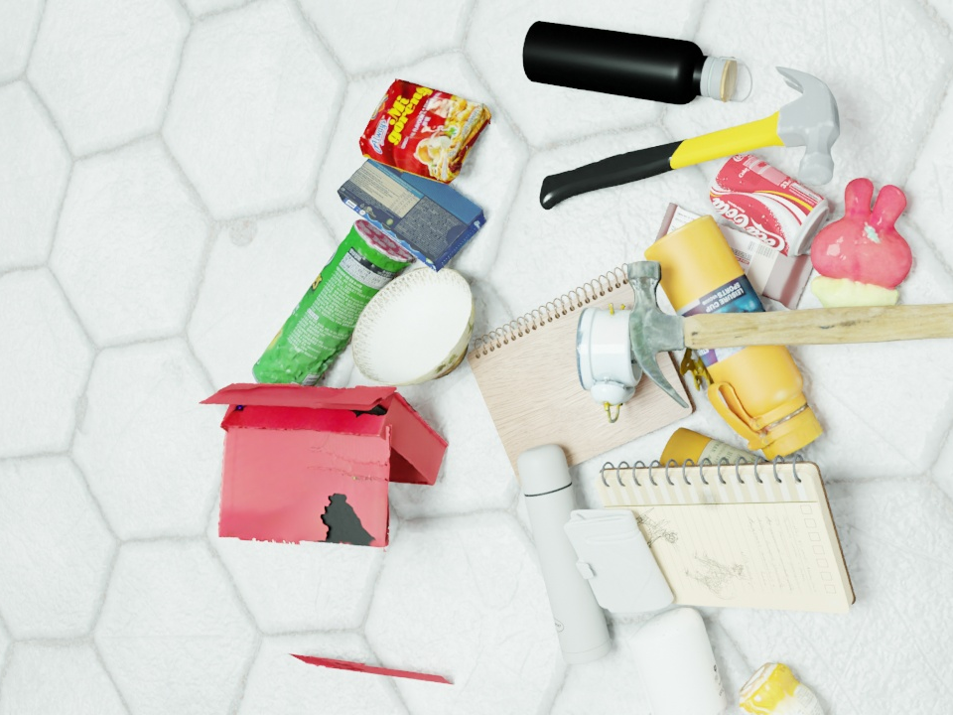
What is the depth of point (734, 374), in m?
0.827
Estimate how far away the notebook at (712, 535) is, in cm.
85.8
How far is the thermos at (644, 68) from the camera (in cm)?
90.1
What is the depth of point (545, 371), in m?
0.949
